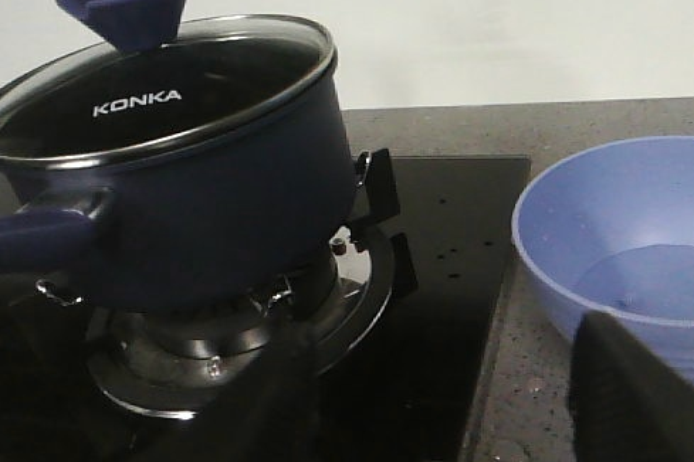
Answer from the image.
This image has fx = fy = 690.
To blur out the blue cone knob for privacy, which half of the image can stay sharp, left or right?
(A) left
(B) right
B
Which way should the gripper drift, left or right, to steer clear of the blue cone knob?
(A) left
(B) right
B
Would the blue cone knob have a bigger row number than the lid in an image array where row 0 is the top?
(A) no
(B) yes
A
Seen from the wrist camera, if the lid were carried over to a box held by the gripper, which way would the lid move, left or right?
(A) right
(B) left
A
